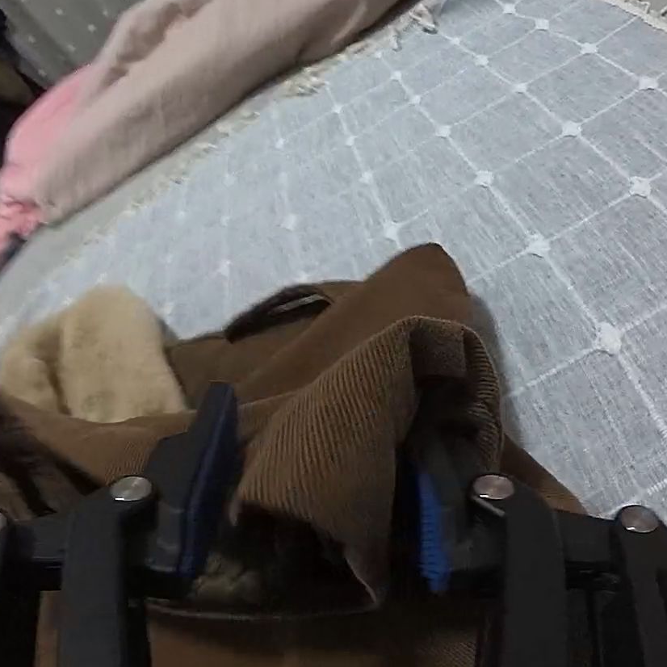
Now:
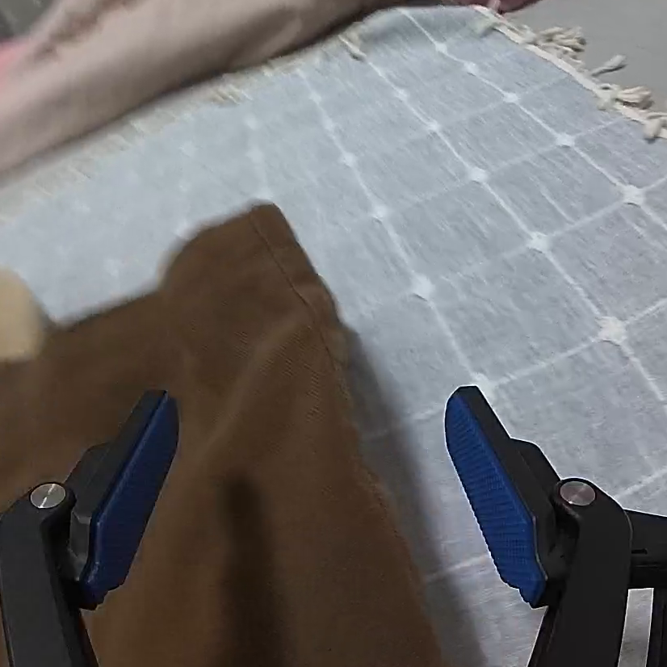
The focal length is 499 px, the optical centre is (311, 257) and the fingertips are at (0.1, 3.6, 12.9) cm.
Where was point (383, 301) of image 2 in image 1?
[502, 264]
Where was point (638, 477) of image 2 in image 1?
out of view
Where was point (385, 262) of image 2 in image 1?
[497, 226]
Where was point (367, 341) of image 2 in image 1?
[493, 306]
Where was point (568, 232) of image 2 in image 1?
out of view
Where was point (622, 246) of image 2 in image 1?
out of view
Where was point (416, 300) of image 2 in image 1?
[533, 259]
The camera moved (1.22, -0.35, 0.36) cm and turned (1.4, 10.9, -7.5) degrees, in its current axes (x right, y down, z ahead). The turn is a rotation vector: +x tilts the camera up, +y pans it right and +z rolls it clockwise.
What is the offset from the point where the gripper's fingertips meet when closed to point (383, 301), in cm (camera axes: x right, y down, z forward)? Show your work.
Match in image 1: (502, 264)
Lens distortion: too large to triangulate
Depth by eye ≈ 27.4 cm
Right of the camera = (x − centre x) × depth / focal length = (383 − 311) × 27.4 / 499 = 4.0 cm
Down from the camera = (y − centre y) × depth / focal length = (301 − 257) × 27.4 / 499 = 2.4 cm
From the fingertips = (right, down, depth) − fingertips = (4.0, 2.4, 27.4) − (0.1, 3.6, 12.9) = (3.9, -1.2, 14.5) cm
Would closing now pinch that exact spot? no
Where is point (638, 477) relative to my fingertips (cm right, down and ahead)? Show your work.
Match in image 1: out of view, so can't triangulate
Depth by eye ≈ 15.8 cm
Right of the camera ≈ 13.5 cm
Down from the camera ≈ 9.1 cm
From the fingertips = (right, down, depth) − fingertips = (13.5, 9.1, 15.8) − (0.1, 3.6, 12.9) = (13.4, 5.5, 2.9) cm
Would closing now pinch that exact spot? no
